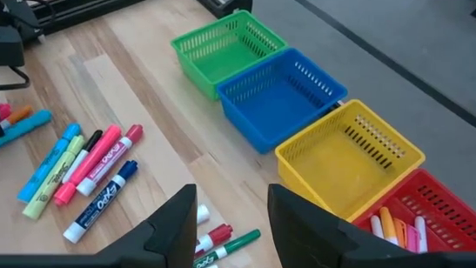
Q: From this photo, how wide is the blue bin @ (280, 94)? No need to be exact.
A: 15 cm
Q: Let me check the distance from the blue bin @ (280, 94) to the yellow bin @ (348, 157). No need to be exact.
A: 14 cm
